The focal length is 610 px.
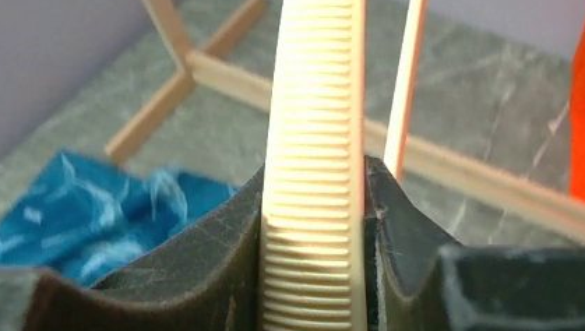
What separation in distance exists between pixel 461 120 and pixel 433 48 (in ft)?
0.359

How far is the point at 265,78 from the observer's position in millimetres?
699

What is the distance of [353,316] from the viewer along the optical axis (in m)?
0.095

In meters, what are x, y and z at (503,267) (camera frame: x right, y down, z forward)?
(0.012, 0.006, 0.035)

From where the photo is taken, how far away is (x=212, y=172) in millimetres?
638

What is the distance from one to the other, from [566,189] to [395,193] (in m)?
0.485

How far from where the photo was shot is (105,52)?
0.782m

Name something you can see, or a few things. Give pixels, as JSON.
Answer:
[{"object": "ribbed hanger", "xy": [324, 30]}]

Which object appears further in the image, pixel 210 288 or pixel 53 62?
pixel 53 62

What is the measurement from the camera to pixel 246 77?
0.644m

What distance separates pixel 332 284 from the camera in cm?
9.7

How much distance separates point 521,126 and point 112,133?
0.444 metres

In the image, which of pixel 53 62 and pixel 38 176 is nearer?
pixel 38 176

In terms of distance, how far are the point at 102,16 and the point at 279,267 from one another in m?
0.720

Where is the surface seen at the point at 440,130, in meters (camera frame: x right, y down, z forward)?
(0.151, -0.036, 0.606)

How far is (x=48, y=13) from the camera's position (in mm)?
699

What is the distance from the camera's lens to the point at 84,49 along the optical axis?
2.484ft

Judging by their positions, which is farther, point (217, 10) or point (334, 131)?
point (217, 10)
